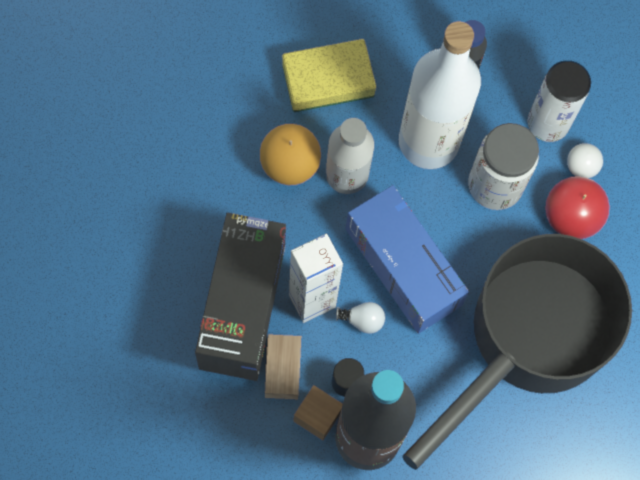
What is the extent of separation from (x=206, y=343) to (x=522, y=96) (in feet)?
1.712

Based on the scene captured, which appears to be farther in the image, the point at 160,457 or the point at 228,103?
the point at 228,103

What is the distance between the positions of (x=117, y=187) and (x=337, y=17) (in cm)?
35.5

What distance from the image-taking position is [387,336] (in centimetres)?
170.8

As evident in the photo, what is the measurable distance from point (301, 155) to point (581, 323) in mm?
389

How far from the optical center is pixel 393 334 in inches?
67.27

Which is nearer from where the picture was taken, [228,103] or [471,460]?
[471,460]

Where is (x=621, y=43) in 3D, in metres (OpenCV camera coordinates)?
(0.383, -0.250, 1.832)

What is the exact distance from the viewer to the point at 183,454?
165.8cm

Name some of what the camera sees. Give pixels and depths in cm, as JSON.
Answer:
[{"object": "can", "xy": [559, 100], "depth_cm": 166.5}, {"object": "bottle", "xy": [349, 156], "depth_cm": 165.3}]

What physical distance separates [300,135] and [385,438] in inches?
16.27

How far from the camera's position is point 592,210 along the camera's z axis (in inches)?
66.64

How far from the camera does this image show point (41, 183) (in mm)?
1751

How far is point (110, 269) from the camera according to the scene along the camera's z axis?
5.648 ft

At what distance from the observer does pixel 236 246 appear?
5.375 ft

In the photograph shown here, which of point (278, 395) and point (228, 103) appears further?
point (228, 103)

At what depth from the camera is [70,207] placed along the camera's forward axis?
1743 mm

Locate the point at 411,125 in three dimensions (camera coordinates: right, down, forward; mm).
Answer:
(107, -134, 1682)
